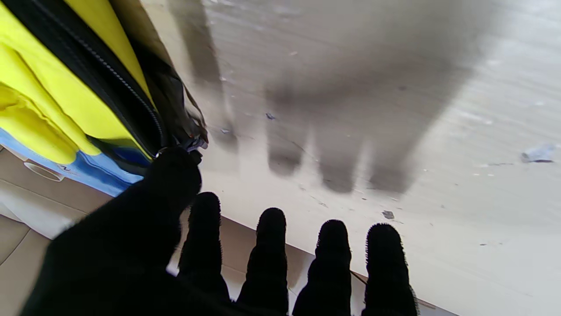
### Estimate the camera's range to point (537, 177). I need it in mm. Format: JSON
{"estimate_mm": 92}

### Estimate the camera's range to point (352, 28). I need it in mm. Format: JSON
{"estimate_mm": 74}

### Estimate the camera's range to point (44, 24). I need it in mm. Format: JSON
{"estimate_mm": 80}

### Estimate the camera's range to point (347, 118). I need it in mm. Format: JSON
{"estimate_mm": 108}

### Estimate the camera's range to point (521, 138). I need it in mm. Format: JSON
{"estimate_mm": 81}

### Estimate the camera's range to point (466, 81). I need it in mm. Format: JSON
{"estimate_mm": 73}

